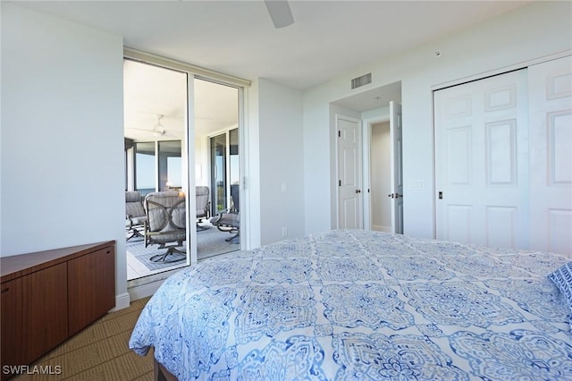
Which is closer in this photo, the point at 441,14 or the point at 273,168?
the point at 441,14

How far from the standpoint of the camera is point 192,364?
920 mm

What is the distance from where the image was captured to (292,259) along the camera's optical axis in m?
1.39

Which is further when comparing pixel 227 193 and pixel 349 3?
pixel 227 193

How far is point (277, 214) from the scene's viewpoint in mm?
3762

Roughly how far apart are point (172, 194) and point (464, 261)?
3115 millimetres

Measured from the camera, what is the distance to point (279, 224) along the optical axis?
12.4ft

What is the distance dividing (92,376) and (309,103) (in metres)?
3.87

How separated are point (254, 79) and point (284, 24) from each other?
194 cm

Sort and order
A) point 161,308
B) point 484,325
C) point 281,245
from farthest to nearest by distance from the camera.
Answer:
point 281,245 → point 161,308 → point 484,325

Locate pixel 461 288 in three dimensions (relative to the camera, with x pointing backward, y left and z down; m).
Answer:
(-0.98, -0.67, 0.37)

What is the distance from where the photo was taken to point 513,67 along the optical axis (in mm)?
2268

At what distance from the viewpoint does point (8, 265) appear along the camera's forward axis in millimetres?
1708

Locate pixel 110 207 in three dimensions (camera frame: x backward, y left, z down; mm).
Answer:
(-2379, 1628, 162)

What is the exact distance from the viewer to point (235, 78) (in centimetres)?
350

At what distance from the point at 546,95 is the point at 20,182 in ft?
13.9

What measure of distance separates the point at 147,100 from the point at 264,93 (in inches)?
65.8

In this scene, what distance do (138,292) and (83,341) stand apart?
0.73 m

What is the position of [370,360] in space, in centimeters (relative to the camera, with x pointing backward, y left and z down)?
(-60, -20, 40)

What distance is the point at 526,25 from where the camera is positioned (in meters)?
2.20

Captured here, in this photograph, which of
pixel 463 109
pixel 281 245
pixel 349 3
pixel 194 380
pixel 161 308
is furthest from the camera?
pixel 463 109

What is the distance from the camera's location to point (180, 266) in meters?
3.18

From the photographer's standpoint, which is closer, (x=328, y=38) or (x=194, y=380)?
(x=194, y=380)
